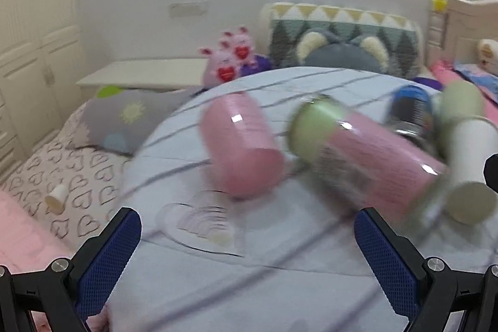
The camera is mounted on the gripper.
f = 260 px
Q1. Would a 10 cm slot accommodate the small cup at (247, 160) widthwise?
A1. Yes.

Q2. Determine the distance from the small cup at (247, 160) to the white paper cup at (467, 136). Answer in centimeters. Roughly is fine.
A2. 21

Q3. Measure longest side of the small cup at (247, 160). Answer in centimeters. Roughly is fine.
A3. 9

